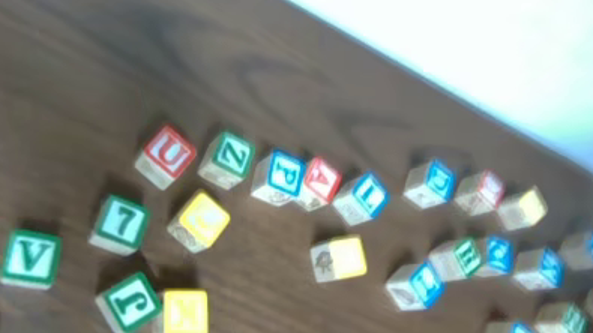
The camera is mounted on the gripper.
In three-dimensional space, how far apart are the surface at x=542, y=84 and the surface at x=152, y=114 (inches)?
16.0 inches
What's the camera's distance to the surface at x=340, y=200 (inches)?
17.0 inches
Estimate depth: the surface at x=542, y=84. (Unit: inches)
21.5 inches
